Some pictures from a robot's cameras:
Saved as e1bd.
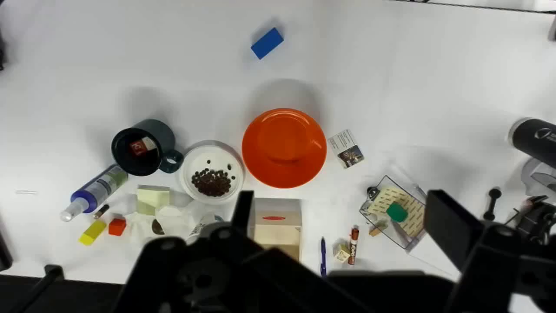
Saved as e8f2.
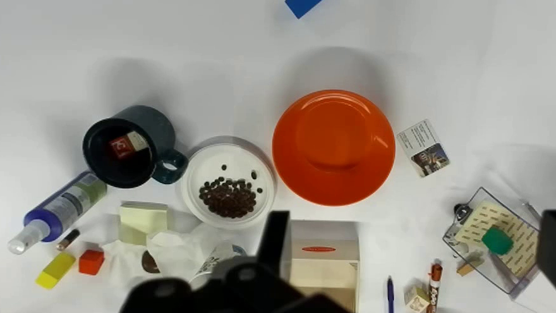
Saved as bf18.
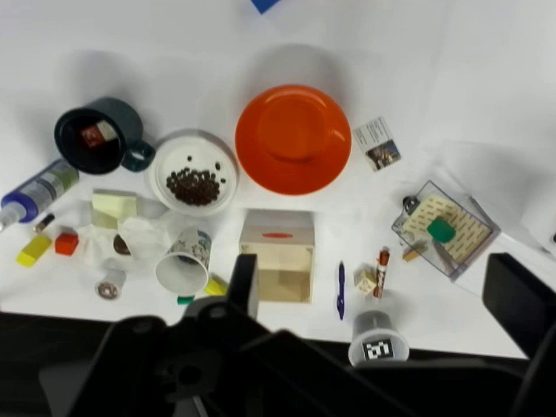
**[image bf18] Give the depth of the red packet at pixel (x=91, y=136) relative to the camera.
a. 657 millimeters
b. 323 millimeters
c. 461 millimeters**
a

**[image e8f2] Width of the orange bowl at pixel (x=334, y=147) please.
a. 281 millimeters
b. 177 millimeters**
b

